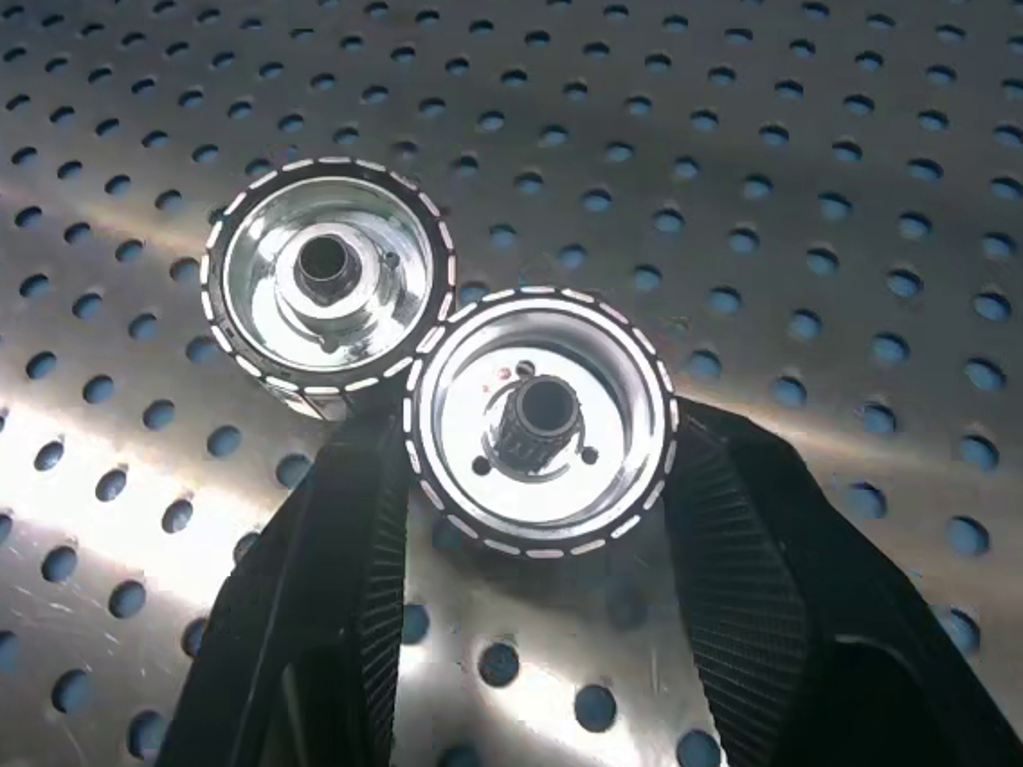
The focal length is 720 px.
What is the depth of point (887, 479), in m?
0.142
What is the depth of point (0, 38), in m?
0.236
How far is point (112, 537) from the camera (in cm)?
14.6
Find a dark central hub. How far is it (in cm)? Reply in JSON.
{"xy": [543, 409], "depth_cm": 9.6}
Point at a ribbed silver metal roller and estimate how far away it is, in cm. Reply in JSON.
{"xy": [326, 265], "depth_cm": 12.3}
